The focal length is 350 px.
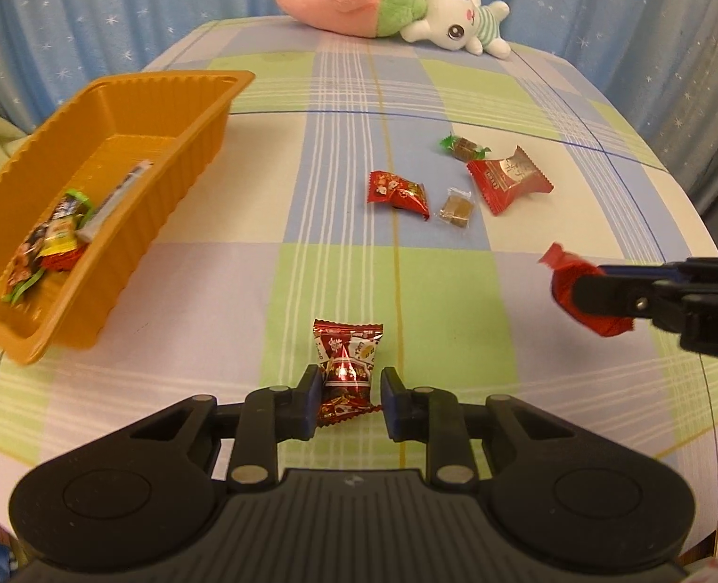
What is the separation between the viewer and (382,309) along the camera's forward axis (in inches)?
8.27

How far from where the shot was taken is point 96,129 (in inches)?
10.56

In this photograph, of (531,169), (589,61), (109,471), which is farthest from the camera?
(589,61)

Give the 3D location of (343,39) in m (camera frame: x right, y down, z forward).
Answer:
(-0.022, -0.393, 0.445)

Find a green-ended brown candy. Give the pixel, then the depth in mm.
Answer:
(463, 148), 285 mm

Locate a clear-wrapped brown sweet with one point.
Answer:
[456, 209]

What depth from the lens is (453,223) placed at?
25.1 cm

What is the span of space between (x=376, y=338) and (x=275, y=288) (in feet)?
0.266

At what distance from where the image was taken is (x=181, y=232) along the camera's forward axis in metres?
0.230

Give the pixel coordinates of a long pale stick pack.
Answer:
[114, 200]

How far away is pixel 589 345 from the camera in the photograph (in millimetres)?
205

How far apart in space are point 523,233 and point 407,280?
0.361 feet

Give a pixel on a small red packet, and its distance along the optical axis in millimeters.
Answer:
(400, 192), 241 millimeters

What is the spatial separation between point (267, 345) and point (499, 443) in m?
0.144

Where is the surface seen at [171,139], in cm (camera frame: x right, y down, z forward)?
(-18.3, -15.0, 28.6)

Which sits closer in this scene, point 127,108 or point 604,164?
point 127,108

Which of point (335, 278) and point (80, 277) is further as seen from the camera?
point (335, 278)

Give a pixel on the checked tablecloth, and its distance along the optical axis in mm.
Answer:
(220, 283), 211 mm

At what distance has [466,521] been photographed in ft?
0.157

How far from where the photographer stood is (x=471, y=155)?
0.286 m

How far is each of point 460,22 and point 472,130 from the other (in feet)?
0.852

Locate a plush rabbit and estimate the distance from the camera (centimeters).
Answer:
[461,24], 40.7 centimeters

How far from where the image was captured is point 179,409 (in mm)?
87
